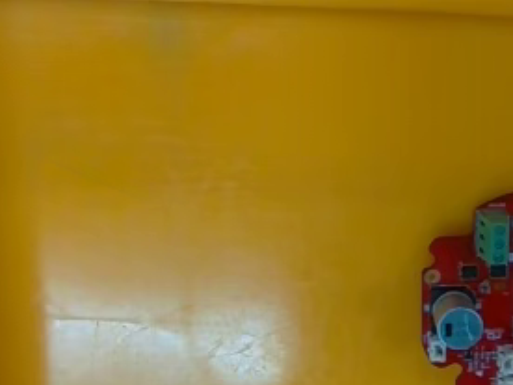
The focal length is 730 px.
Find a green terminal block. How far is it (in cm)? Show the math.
Location: (491, 233)
Endpoints: (492, 209), (492, 265)
Size in the image = 265 - 209 = 56 px
Actual size: about 2.0 cm
Depth = focal length * actual size / size in the image = 730 * 2.0 / 56 = 26.1 cm
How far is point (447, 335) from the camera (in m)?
0.256
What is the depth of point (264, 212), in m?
0.264
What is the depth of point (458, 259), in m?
0.266
